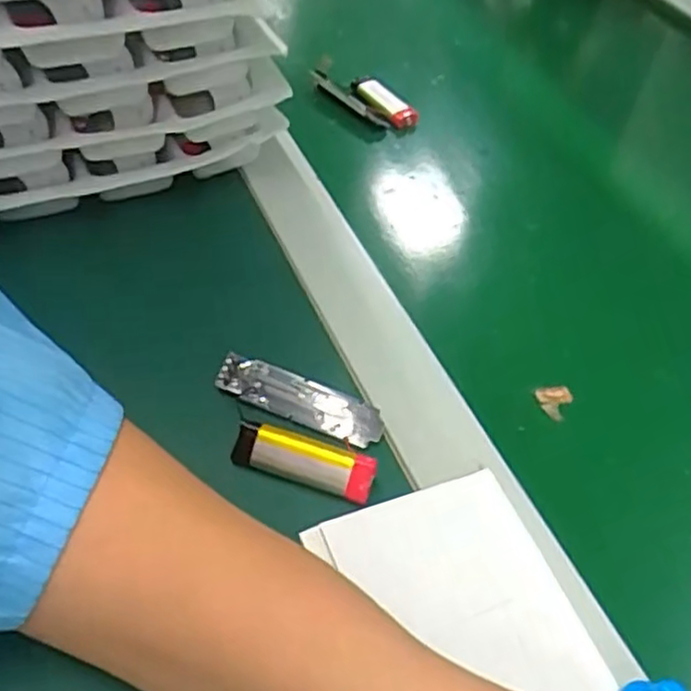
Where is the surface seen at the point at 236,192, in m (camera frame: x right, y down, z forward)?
(-0.063, -0.088, 0.409)

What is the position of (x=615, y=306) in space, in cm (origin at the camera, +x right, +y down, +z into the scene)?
(40.7, -5.9, 108.2)

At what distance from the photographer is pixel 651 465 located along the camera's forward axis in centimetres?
114.9

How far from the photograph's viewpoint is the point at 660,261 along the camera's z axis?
39.85 inches

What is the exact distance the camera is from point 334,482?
0.877 feet

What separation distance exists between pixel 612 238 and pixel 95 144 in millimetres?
835

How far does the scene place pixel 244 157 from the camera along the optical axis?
1.273 ft

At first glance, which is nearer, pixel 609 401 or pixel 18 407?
pixel 18 407

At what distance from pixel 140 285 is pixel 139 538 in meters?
0.287

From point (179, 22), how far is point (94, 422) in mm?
189

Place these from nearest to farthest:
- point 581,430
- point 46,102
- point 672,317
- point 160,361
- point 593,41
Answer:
point 46,102
point 160,361
point 593,41
point 672,317
point 581,430

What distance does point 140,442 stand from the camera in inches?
8.36

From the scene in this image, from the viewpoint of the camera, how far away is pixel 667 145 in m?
0.873

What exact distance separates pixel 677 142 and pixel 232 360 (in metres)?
0.770

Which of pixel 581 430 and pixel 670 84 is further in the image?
pixel 581 430

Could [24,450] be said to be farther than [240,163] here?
No

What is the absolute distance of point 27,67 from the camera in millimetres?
299

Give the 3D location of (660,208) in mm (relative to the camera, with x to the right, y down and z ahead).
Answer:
(418, -182, 953)

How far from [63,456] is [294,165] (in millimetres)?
250

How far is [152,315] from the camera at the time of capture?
1.555 ft

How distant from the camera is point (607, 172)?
36.45 inches

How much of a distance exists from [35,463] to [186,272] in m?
0.278

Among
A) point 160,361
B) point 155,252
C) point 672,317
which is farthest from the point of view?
point 672,317
